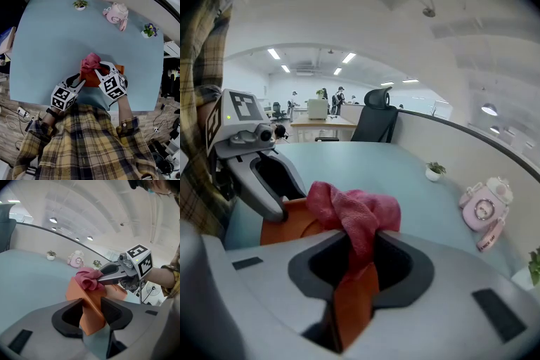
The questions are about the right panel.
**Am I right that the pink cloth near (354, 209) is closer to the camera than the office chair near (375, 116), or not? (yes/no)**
Yes.

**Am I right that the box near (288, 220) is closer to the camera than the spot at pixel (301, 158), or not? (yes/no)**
Yes.

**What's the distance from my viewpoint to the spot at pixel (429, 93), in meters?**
Approximately 3.25 m.

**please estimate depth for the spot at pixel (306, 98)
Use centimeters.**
Approximately 406 cm.

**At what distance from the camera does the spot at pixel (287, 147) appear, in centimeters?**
Approximately 46 cm.

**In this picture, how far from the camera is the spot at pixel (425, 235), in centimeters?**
Approximately 20 cm.

